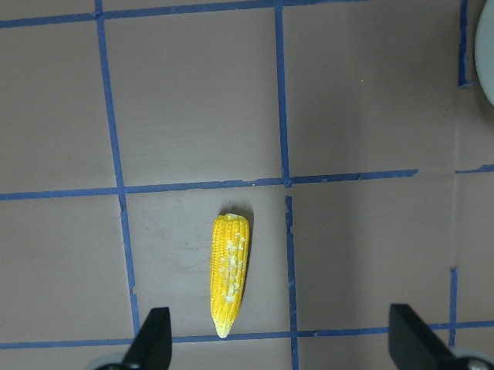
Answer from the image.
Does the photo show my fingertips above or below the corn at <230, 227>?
Below
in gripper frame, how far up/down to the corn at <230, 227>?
Down by 3.2cm
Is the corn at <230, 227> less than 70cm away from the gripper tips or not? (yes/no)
Yes
